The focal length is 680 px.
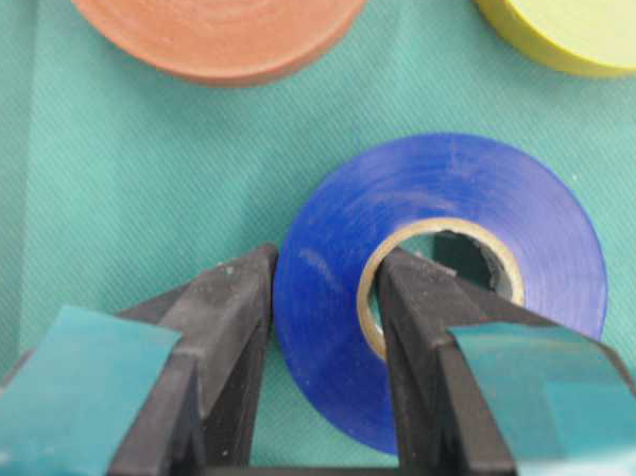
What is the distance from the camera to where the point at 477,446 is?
0.221ft

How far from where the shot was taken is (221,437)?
11.5cm

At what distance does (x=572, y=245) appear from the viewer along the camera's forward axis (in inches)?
5.55

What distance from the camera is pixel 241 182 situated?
0.170 m

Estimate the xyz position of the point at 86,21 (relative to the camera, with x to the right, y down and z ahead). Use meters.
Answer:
(-0.057, -0.053, 0.164)

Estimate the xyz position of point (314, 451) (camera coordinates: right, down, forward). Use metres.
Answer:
(-0.001, 0.056, 0.179)

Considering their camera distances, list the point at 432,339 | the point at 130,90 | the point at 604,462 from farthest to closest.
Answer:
the point at 130,90 → the point at 432,339 → the point at 604,462

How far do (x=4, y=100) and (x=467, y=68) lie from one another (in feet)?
0.377

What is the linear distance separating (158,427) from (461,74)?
12.9cm

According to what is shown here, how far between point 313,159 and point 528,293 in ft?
0.204

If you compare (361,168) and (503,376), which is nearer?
(503,376)

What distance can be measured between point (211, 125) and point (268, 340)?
0.056m

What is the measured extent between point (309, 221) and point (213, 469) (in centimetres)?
7.5

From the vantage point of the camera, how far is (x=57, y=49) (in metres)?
0.164

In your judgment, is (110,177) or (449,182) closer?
(449,182)

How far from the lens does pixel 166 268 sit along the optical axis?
17.2 cm

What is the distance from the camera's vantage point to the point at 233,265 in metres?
0.145

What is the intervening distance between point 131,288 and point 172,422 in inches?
4.20

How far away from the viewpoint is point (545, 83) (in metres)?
0.171

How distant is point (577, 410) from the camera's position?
0.233ft

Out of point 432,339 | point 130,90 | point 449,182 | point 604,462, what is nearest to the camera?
point 604,462

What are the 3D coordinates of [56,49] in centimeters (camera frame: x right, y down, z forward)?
(-6.4, -4.6, 16.4)

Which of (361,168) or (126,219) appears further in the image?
(126,219)
